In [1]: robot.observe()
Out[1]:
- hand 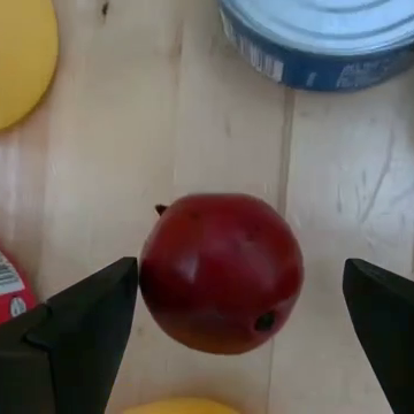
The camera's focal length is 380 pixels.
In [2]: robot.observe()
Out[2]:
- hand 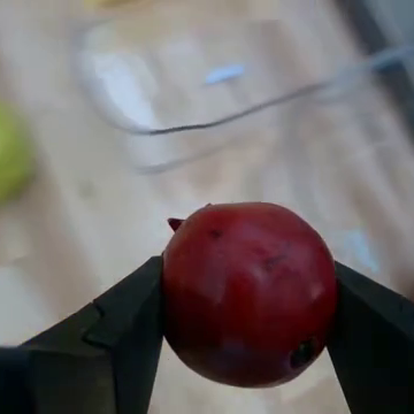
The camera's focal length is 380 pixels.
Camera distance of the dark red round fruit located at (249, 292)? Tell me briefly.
3.1 in.

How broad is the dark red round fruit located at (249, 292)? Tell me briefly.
1.6 in wide.

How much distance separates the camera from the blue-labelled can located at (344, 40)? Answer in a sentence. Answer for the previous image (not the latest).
The camera is 4.1 in from the blue-labelled can located at (344, 40).

